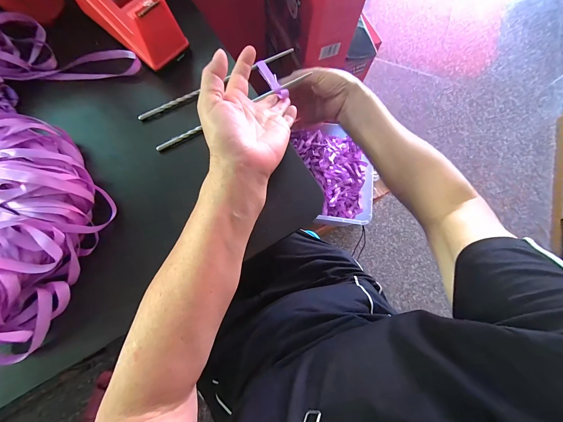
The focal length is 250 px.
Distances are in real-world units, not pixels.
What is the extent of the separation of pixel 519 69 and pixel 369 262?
147.1cm

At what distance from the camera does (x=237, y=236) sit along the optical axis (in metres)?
0.232

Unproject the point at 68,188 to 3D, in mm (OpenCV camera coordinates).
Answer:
(-215, -23, 251)

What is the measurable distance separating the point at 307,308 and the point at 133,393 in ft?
0.806

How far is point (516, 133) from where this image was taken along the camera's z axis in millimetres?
1275

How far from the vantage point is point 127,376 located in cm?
19.7

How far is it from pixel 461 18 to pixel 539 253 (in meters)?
2.014

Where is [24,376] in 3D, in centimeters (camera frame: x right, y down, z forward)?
(-26.5, 17.1, 25.3)

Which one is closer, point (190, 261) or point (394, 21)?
point (190, 261)

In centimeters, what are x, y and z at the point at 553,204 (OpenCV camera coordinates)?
(132.4, -2.9, 119.5)

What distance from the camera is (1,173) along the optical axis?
23.3cm

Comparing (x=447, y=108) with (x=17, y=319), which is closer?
(x=17, y=319)

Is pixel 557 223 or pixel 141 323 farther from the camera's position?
pixel 557 223

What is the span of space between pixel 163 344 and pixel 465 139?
5.037 feet

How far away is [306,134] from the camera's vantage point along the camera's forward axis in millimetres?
723

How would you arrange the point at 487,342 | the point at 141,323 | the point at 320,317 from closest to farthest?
the point at 487,342
the point at 141,323
the point at 320,317

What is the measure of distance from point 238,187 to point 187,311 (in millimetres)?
115

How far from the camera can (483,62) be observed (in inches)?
55.84

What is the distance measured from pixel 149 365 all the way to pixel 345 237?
93.8cm

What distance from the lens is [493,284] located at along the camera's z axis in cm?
21.3

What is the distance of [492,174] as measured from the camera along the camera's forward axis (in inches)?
47.19

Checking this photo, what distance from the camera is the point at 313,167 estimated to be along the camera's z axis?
0.682 m

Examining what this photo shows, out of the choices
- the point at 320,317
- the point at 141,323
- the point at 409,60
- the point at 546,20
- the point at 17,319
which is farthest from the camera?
the point at 546,20
